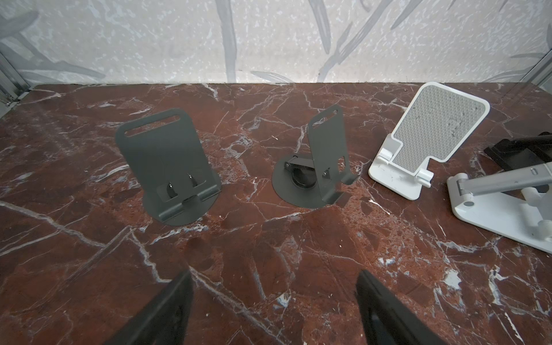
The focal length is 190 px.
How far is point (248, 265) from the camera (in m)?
0.187
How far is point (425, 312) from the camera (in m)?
0.175
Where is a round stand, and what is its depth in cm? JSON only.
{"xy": [192, 204], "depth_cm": 19.1}
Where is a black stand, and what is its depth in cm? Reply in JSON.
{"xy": [164, 153], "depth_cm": 16.8}
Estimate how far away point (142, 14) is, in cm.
32.1
